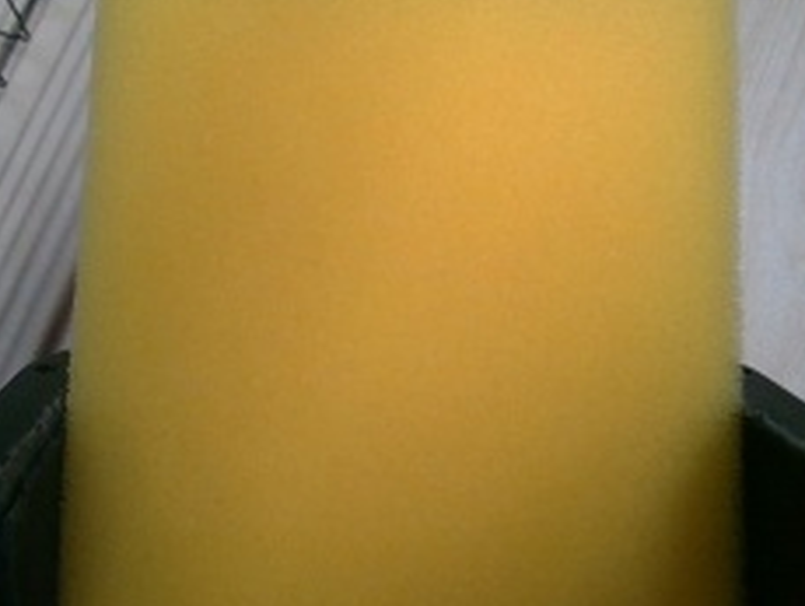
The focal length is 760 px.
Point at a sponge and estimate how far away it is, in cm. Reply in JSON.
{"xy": [411, 341], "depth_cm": 7.4}
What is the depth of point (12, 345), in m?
0.165
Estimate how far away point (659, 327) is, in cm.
7.5
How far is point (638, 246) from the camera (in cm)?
7.5
